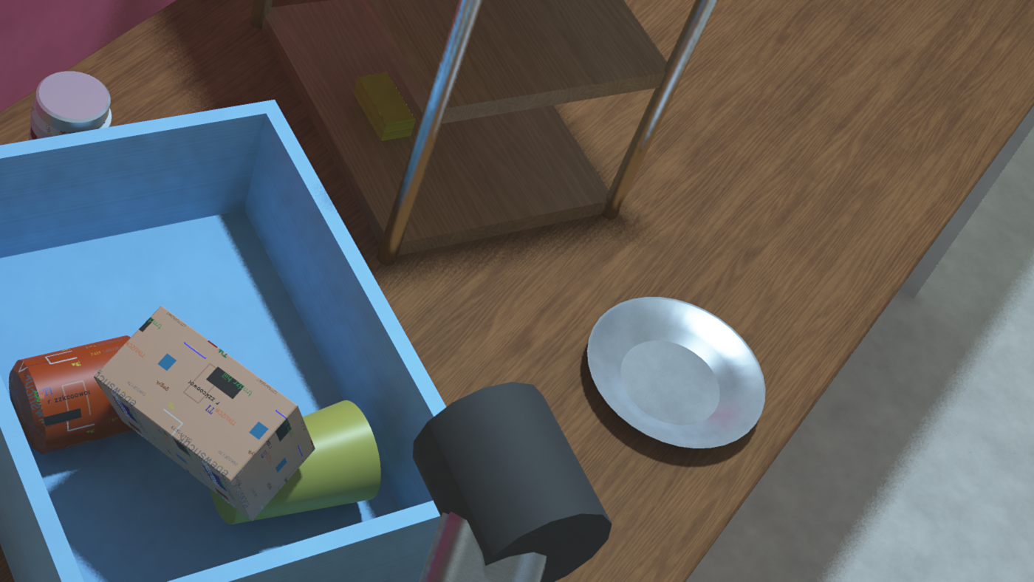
Q1. What's the grasp width for the block located at <384, 106>?
A1. roughly 4 cm

Q2. What distance separates the plate located at <676, 372> from the camera?
A2. 148 cm.

Q3. Between the box located at <206, 412> and the block located at <384, 106>, who has larger size in reality?
A3. The box is physically larger.

Q4. How far away from the viewer does the box located at <206, 412> sit?
A4. Around 115 cm.

Q5. How wide does the plate located at <676, 372> measure?
A5. It's about 16 cm across.

